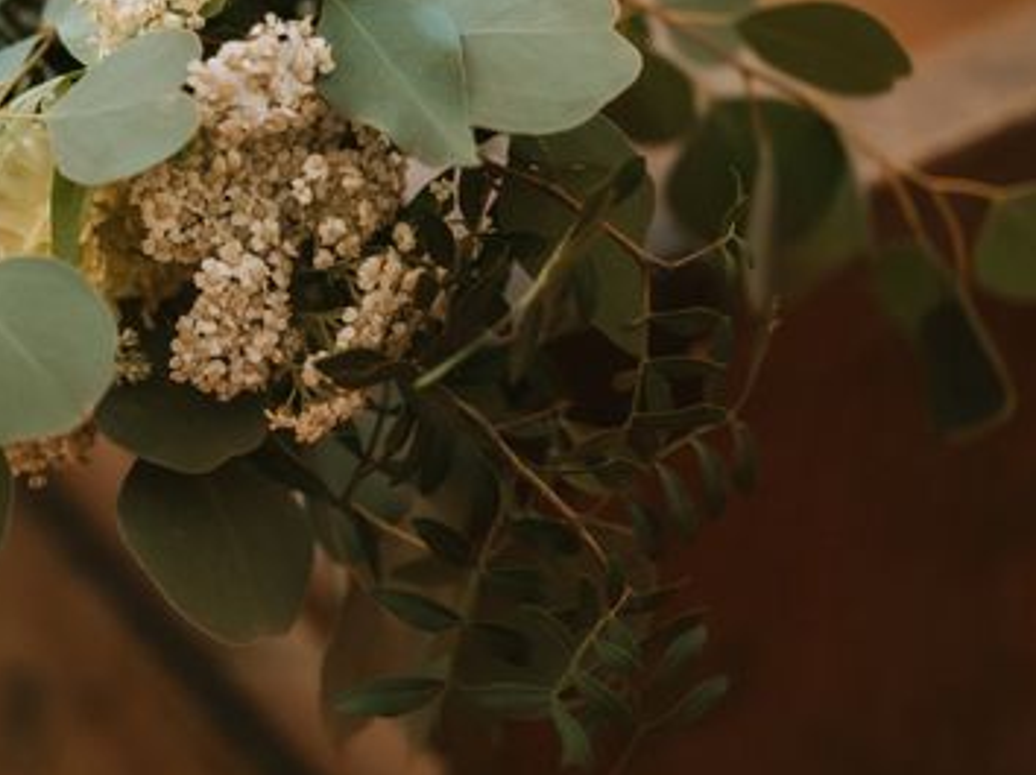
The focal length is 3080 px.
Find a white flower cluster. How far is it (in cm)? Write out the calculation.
Pixel: (261, 203)
Opposite edges: (215, 396), (302, 21)
Span in pixels = sqrt((302 - 215)^2 + (396 - 21)^2) = 385 px
Real span: about 9.1 cm
Depth = focal length * real span / span in pixels = 3080 * 9.1 / 385 = 72.8 cm
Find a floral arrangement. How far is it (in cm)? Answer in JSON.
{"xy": [299, 214], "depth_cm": 72.8}
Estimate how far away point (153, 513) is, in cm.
74.6
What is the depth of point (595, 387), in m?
0.954
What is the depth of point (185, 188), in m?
0.729
